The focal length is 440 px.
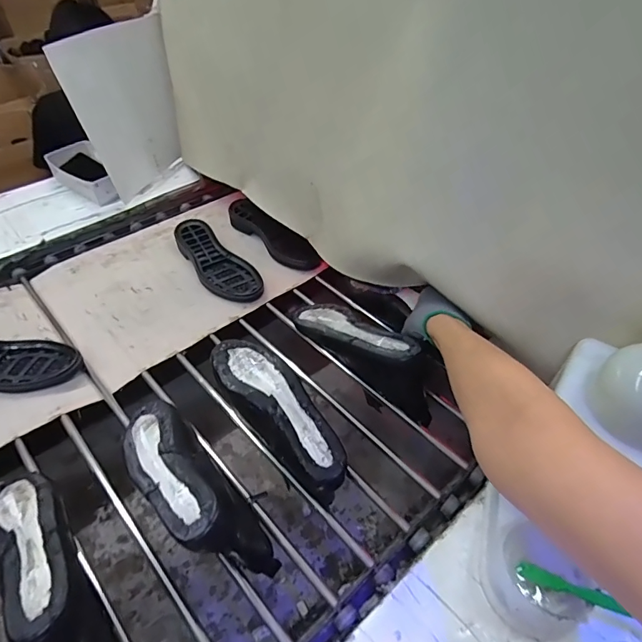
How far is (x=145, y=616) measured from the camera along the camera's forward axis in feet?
1.936

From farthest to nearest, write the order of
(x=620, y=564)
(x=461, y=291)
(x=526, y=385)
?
1. (x=461, y=291)
2. (x=526, y=385)
3. (x=620, y=564)

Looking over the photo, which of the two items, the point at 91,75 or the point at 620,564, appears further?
the point at 91,75

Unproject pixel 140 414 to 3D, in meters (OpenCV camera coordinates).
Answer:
(-0.241, 0.125, 0.583)

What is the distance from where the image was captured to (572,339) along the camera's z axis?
1.655 feet

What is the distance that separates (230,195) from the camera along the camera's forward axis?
100.2 centimetres

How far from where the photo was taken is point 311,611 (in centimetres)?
59.0

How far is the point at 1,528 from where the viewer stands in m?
0.454

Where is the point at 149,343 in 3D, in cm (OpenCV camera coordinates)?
(-27.5, 3.7, 70.1)

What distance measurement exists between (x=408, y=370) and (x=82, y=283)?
24.04 inches

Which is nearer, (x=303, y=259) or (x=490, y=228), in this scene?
(x=490, y=228)

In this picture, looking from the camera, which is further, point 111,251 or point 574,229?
point 111,251

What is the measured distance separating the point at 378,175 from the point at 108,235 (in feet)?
1.938

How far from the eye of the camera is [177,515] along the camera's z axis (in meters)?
0.449

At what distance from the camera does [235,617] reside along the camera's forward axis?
1.919ft

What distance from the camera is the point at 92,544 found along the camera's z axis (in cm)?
65.3

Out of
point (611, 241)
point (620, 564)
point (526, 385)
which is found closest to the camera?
point (620, 564)

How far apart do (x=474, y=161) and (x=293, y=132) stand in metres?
0.311

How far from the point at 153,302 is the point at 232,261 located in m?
0.163

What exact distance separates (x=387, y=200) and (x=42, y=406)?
0.582m

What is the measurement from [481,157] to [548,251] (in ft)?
0.445

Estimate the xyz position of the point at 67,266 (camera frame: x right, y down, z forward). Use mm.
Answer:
(-488, -105, 843)

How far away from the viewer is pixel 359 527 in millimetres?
664
